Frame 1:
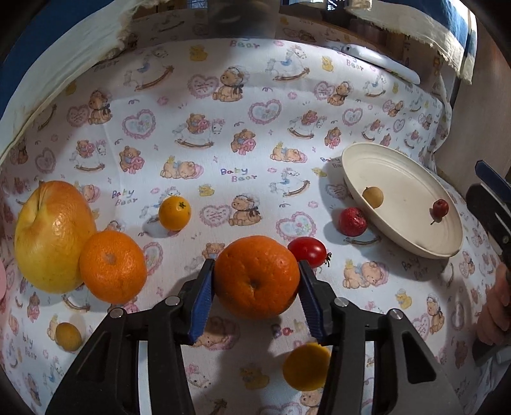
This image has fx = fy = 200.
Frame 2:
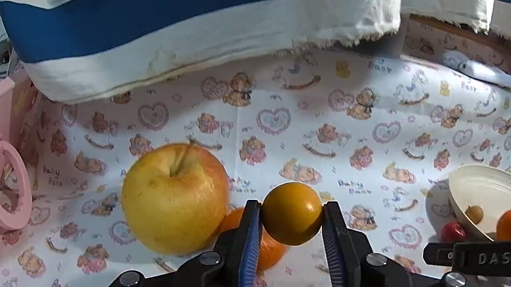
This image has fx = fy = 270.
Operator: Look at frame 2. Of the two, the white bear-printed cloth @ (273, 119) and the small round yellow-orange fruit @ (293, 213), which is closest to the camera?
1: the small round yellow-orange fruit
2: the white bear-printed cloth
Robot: 1
